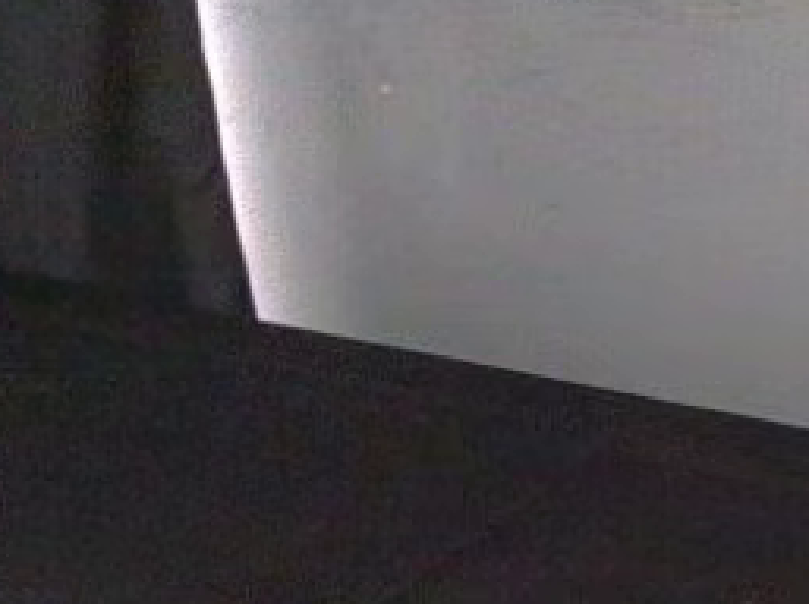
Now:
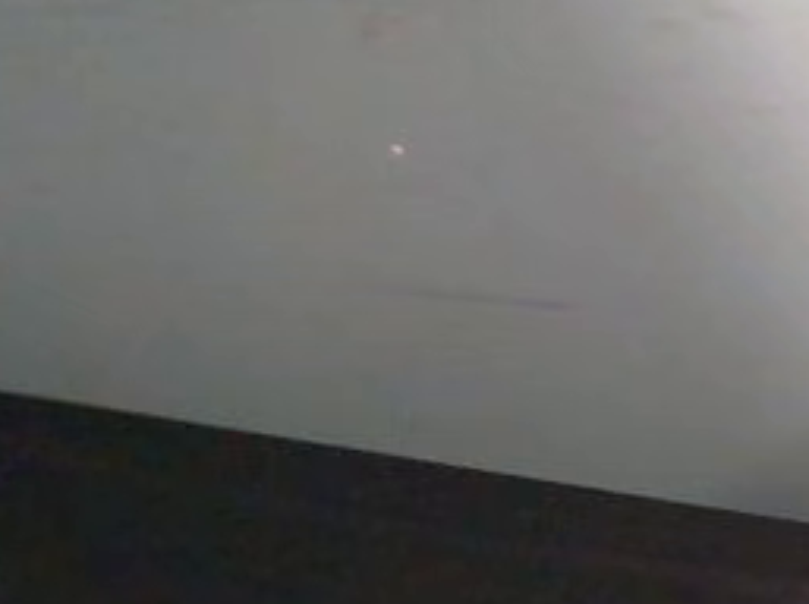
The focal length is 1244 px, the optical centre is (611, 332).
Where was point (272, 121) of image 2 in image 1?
[780, 133]
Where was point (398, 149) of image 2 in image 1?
out of view
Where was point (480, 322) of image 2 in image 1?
out of view
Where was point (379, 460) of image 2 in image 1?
out of view
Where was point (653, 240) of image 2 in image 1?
out of view
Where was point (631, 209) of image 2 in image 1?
out of view
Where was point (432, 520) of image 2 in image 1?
out of view
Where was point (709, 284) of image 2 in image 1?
out of view
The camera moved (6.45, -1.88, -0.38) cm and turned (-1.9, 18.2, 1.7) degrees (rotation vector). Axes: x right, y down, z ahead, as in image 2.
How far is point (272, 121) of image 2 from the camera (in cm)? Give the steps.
In image 1: (780, 133)
Lens distortion: small
Corrected for the turn = (780, 133) rotated by (1.9, -18.2, -1.7) degrees = (374, 89)
Shift in x = 374 - 272 = 102 px
Pixels from centre = 374 - 611 = -237 px
Depth = (focal length * move right - pixels from centre * move ahead) / shift = (1244 * 6.45 - (-237) * (-0.38)) / 102 = (8023.8 - 90.06) / 102 = 7933.74 / 102 = 77.8 cm
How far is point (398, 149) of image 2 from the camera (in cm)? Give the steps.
In image 1: out of view, so can't triangulate
Depth ~ 74.8 cm
